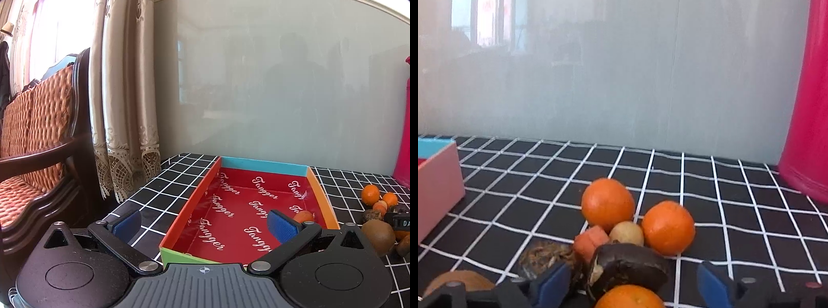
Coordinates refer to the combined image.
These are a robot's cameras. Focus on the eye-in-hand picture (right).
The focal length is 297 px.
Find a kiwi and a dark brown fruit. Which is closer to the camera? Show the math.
Kiwi: at (477, 281), depth ≈ 13.0 cm
Dark brown fruit: at (629, 269), depth ≈ 15.3 cm
Depths: 13.0 < 15.3
Answer: kiwi
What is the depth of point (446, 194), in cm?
23.2
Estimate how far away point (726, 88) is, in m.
0.378
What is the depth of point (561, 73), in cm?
39.7
